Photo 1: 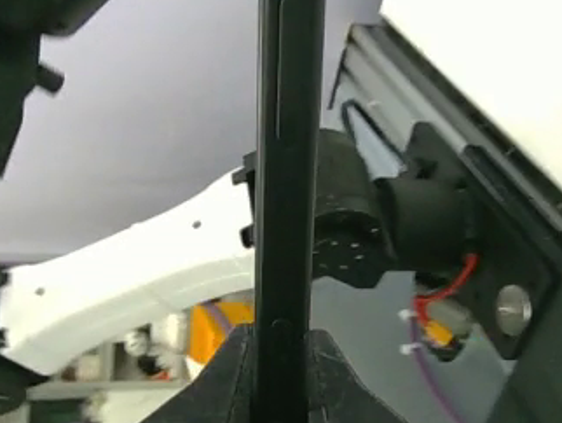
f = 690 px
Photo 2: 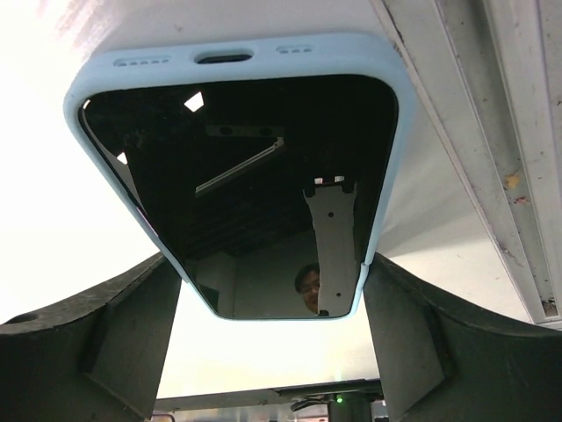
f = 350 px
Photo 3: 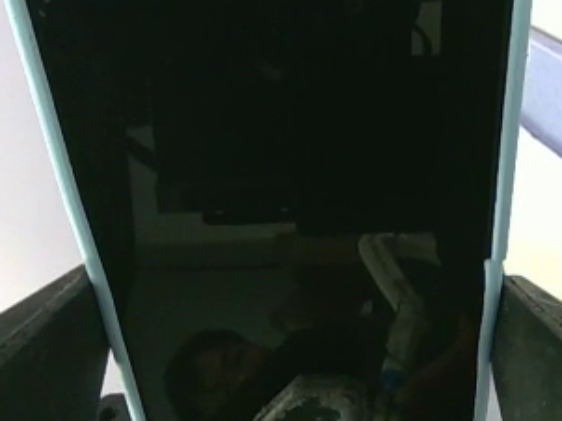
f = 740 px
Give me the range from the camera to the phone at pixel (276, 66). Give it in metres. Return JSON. {"value_m": 0.110}
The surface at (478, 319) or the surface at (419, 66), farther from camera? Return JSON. {"value": "surface at (478, 319)"}
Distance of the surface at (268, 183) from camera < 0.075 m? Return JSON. {"value": false}
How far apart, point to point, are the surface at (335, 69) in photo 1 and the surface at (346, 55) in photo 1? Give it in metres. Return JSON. {"value_m": 0.020}
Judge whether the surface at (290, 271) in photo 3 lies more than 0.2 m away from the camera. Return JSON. {"value": false}
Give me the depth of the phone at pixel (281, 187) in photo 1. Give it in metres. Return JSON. {"value_m": 0.097}
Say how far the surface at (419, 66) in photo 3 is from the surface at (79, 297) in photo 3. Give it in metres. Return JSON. {"value_m": 0.068}
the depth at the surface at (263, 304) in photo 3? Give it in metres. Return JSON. {"value_m": 0.135}
